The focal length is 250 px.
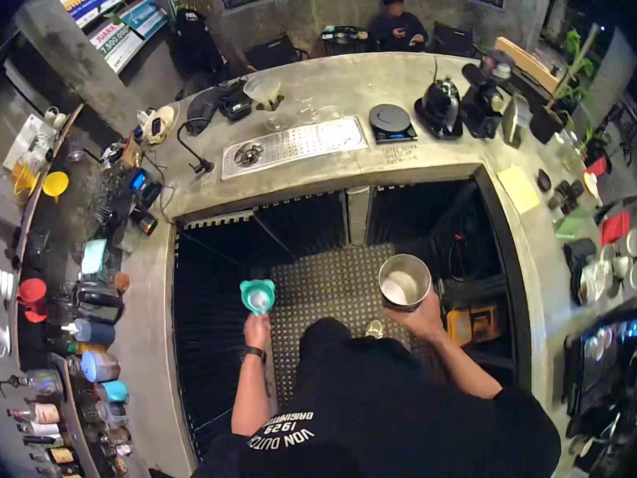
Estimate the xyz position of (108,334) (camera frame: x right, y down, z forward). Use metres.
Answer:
(-0.838, 0.375, 0.651)

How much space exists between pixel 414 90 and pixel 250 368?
1146 millimetres

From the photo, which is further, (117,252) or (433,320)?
(117,252)

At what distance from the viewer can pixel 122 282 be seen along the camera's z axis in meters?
0.707

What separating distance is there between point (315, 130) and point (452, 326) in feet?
3.731

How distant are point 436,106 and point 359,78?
0.384m

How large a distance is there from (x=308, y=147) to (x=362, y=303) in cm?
99.3

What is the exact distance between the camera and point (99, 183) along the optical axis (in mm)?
834

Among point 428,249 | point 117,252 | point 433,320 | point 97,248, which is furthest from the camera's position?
point 428,249

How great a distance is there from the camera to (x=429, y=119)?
0.739 m

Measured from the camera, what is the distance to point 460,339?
40.38 inches

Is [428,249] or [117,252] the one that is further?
[428,249]

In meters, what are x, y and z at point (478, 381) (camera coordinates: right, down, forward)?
(0.287, 0.249, 0.309)

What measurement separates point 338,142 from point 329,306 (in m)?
0.982

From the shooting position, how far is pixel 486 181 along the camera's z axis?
70.2cm

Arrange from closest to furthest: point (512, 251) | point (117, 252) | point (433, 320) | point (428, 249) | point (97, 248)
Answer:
point (433, 320)
point (512, 251)
point (97, 248)
point (117, 252)
point (428, 249)

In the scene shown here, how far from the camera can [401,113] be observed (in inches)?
29.39

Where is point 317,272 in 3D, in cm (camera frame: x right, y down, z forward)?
(-0.3, 21.1, 154.5)

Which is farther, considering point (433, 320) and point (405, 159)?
point (405, 159)

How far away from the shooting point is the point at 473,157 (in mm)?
691

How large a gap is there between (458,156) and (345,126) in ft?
1.334

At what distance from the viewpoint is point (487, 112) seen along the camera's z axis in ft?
2.061

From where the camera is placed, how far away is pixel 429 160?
71.6 centimetres
